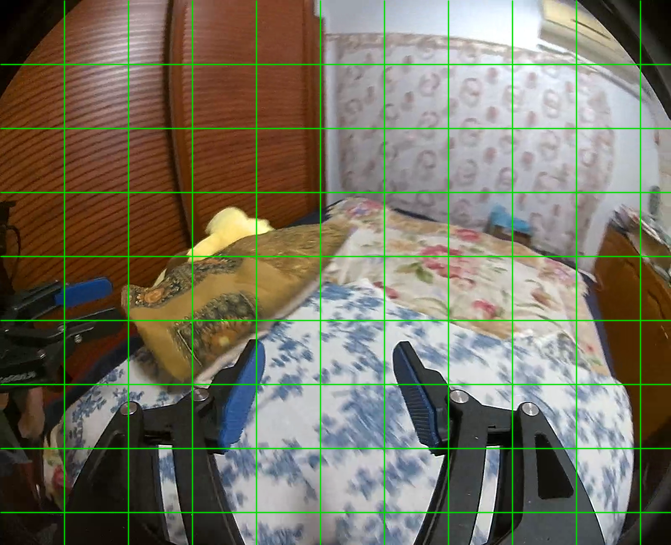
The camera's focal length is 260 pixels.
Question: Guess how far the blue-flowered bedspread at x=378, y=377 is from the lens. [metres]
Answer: 0.26 m

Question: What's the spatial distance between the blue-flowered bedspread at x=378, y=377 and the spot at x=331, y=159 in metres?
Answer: 2.19 m

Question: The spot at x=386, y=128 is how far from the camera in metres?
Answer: 1.76 m

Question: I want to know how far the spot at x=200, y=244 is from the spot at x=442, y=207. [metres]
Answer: 1.81 m

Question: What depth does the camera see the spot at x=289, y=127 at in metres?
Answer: 1.01 m

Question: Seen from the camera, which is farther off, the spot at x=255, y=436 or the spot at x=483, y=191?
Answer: The spot at x=483, y=191

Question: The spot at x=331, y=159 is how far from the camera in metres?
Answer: 2.13 m

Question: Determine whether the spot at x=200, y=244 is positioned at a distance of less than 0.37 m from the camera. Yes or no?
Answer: No

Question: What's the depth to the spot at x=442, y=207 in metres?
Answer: 1.84 m

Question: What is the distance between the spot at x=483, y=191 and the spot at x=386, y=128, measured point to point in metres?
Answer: 0.90 m

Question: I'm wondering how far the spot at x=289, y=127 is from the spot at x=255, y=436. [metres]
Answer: 1.16 m

